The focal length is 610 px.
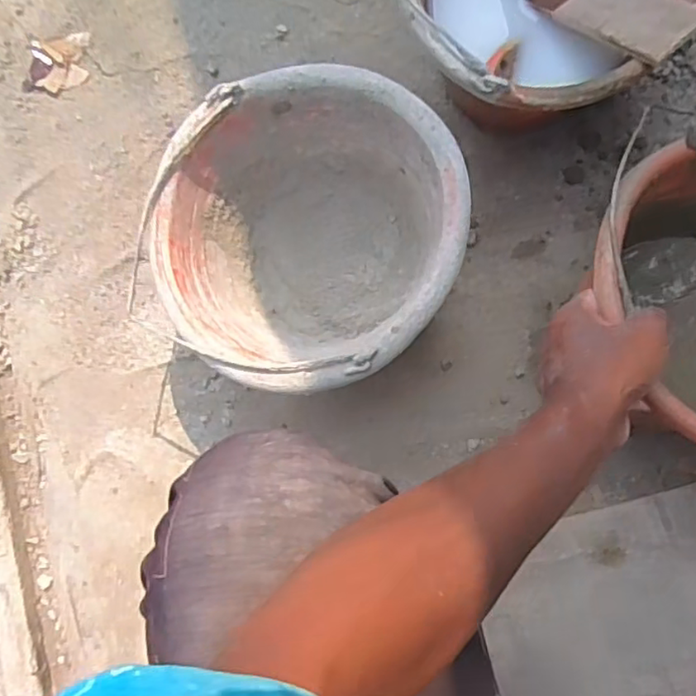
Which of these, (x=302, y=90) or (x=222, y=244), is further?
(x=222, y=244)

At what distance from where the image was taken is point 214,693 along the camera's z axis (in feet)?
0.609

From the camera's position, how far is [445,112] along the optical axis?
639 millimetres

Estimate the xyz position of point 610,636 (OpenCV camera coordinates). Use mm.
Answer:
(250, 274, 554)

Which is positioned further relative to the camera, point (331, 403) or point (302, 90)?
point (331, 403)

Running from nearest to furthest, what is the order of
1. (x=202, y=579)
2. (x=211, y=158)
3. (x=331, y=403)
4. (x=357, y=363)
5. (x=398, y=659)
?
(x=398, y=659), (x=202, y=579), (x=357, y=363), (x=211, y=158), (x=331, y=403)

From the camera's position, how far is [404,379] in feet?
2.038

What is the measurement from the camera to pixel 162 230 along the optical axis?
1.699ft

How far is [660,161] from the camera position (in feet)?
1.413

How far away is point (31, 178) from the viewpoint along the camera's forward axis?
0.723 meters

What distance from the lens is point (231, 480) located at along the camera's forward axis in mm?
304

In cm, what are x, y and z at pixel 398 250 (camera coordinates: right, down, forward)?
(5.1, -9.8, 62.6)

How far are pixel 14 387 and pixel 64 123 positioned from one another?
11.78 inches

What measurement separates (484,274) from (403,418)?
0.558 ft

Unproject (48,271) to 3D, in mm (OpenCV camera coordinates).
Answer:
(-329, -83, 709)

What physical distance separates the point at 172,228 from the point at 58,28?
380mm

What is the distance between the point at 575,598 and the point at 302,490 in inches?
15.75

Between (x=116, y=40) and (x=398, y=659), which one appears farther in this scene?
(x=116, y=40)

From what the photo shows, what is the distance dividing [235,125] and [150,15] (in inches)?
11.39

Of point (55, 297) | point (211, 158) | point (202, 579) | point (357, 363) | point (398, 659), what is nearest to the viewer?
point (398, 659)

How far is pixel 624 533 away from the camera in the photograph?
56.8 centimetres

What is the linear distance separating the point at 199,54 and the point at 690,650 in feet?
2.598

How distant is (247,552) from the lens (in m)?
0.285
